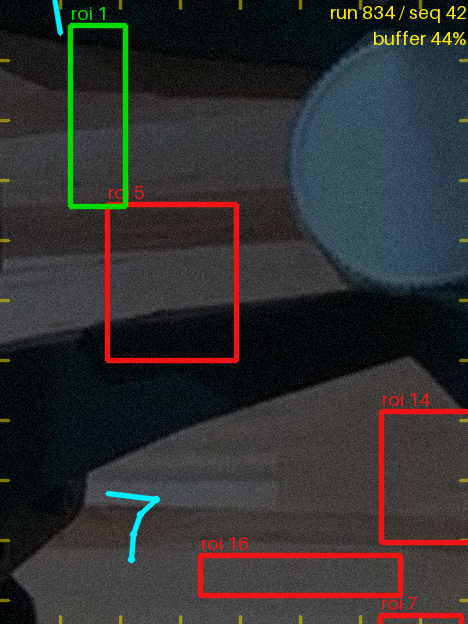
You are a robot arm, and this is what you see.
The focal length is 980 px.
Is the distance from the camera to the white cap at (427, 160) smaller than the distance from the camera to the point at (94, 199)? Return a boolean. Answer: true
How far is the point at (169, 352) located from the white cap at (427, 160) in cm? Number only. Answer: 3.9
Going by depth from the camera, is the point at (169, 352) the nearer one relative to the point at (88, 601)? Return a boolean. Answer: true
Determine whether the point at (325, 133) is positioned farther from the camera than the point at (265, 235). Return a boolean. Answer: false
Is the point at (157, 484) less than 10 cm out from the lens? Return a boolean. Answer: false
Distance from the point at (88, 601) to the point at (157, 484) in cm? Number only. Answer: 5.0
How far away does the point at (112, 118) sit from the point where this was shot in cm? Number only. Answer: 34.4
